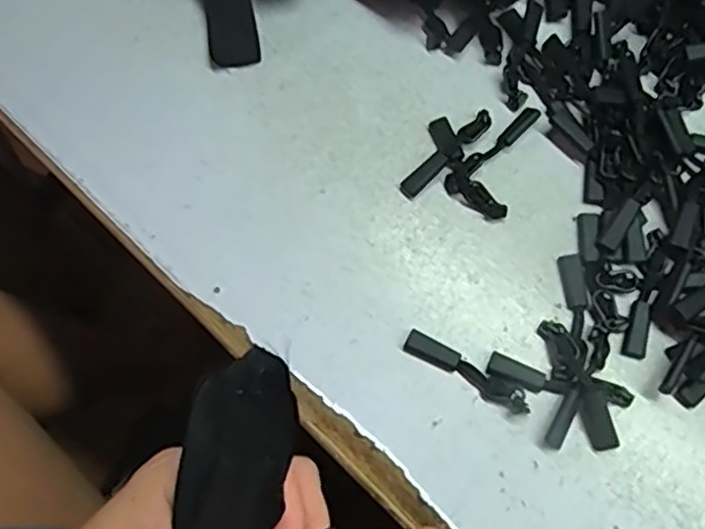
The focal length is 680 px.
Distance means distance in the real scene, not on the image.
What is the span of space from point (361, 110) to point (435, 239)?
7.6 centimetres

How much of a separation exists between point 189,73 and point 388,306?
156mm

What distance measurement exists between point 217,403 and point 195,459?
0.02 metres

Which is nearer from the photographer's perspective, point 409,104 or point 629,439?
point 629,439

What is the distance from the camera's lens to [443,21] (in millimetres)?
338

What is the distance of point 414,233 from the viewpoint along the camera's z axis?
1.004ft

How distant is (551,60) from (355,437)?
0.668 feet

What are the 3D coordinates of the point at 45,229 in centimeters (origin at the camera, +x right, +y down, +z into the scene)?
(-29.7, -3.4, 66.6)

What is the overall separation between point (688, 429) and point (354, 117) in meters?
0.20

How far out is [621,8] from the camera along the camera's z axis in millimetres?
326

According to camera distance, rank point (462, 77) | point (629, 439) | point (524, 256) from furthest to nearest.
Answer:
1. point (462, 77)
2. point (524, 256)
3. point (629, 439)

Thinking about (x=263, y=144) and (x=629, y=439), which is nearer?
(x=629, y=439)

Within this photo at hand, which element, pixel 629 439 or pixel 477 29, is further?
pixel 477 29

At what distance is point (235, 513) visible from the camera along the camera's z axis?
0.21 meters

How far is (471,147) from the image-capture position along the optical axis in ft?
1.03

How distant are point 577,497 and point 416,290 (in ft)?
0.34

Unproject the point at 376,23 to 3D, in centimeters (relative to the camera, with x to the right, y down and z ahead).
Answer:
(1.2, -12.5, 34.7)

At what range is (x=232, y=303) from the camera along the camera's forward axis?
0.985 ft

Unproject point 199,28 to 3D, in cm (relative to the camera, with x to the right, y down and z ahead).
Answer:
(-7.8, -12.1, 34.6)

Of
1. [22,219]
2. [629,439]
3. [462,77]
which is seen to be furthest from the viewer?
[22,219]

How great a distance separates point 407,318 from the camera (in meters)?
0.29

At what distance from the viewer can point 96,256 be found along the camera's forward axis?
710mm

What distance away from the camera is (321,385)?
28.4 cm
